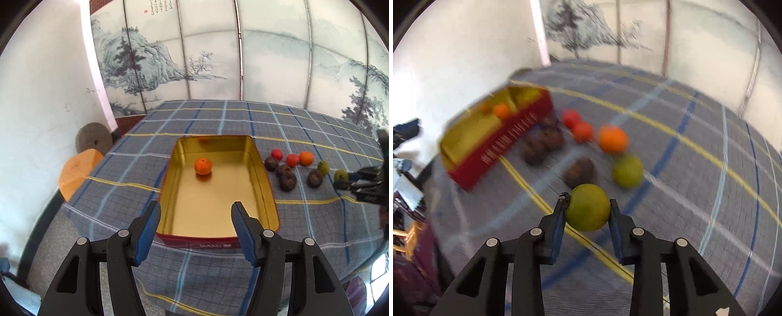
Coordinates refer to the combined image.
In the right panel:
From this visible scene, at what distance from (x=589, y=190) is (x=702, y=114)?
34.1 cm

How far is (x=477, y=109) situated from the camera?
0.281 meters

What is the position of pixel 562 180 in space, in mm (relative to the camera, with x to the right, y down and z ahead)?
(-29, 19, 182)

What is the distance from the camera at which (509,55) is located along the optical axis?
118.0 centimetres

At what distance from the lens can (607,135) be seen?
18.5 cm

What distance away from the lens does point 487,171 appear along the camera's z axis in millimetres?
201

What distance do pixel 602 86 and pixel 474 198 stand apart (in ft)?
1.224

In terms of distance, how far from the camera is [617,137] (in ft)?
0.599

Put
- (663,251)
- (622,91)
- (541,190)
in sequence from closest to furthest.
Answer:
1. (663,251)
2. (541,190)
3. (622,91)

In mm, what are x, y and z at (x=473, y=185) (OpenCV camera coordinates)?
(-178, 33, 185)

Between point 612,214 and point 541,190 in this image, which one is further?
point 541,190

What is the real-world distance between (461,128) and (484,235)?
275 millimetres

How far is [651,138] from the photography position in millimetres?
217

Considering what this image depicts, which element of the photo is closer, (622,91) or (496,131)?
(496,131)

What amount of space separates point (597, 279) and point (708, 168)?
21.4 centimetres

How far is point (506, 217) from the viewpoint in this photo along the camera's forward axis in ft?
0.507

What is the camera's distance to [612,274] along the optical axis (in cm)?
10.8
